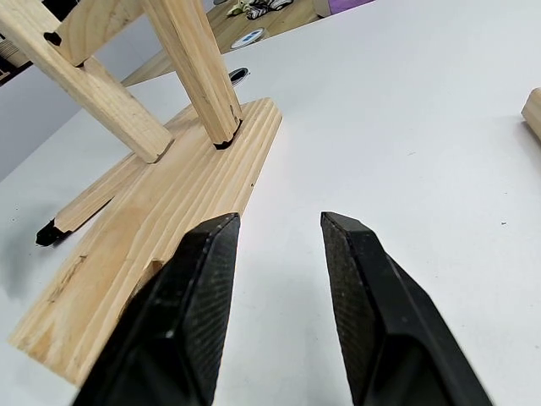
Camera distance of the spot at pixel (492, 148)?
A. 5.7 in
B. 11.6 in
A.
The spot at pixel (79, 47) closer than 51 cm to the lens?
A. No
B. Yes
B.
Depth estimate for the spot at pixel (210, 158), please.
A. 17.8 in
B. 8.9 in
B.
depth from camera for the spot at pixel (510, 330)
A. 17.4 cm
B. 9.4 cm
B.
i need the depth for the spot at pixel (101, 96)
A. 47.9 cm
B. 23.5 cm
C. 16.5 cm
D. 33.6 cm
B.
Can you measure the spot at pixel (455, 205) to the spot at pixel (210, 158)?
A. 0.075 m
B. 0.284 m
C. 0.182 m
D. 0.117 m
C.
